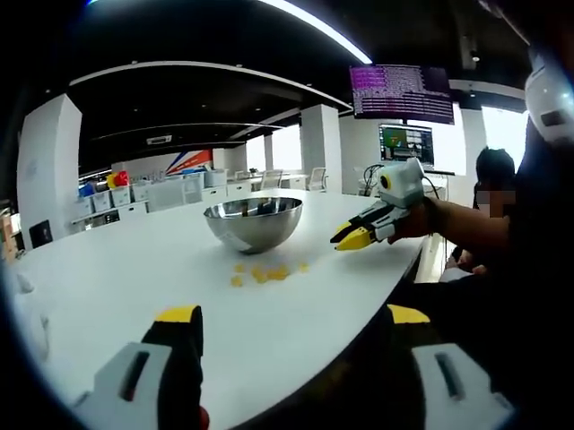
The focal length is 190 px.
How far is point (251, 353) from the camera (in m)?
0.143
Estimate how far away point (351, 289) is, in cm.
23.7
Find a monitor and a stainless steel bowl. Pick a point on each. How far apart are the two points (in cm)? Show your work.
Monitor: at (404, 142), depth ≈ 88.2 cm
Stainless steel bowl: at (252, 226), depth ≈ 29.3 cm
Offset in the image plane ≈ 81.8 cm
Depth offset = 88.2 - 29.3 = 58.9 cm
Distance = √(offset in the image plane² + depth offset²) = √(81.8² + 58.9²) = 100.8 cm
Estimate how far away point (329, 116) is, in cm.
431.3
